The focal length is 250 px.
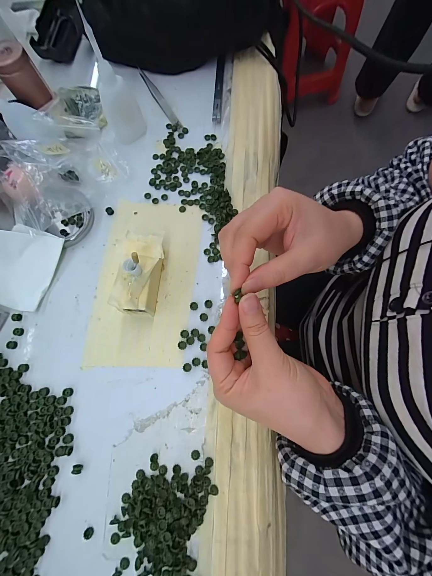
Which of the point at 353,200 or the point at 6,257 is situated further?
the point at 6,257

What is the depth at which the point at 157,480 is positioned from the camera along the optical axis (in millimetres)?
223

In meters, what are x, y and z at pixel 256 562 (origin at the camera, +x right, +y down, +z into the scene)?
(0.034, 0.233, 0.202)

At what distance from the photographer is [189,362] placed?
25.3cm

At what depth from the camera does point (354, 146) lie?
1.376m

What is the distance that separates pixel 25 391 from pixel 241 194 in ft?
1.051

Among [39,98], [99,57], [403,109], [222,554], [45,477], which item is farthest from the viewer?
[403,109]

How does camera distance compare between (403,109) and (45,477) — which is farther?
(403,109)

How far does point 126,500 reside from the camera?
22.0cm

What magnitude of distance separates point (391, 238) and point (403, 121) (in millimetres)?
1637

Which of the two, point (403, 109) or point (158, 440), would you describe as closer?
point (158, 440)

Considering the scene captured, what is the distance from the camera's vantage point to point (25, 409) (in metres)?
0.244

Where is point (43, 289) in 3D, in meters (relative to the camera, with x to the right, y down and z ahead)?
(-0.193, 0.002, 0.279)

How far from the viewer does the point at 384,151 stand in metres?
1.382

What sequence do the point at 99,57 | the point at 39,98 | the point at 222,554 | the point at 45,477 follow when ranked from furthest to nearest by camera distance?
1. the point at 39,98
2. the point at 99,57
3. the point at 45,477
4. the point at 222,554

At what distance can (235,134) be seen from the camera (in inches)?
12.87

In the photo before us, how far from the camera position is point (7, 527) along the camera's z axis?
0.709 ft

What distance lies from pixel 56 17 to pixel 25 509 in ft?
2.144

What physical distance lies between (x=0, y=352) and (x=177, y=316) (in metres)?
0.192

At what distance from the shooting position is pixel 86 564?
0.210m

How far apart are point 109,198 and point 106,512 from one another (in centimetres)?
32.9

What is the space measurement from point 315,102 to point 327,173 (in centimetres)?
35.0

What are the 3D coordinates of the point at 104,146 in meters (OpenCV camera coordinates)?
(-0.146, -0.186, 0.332)
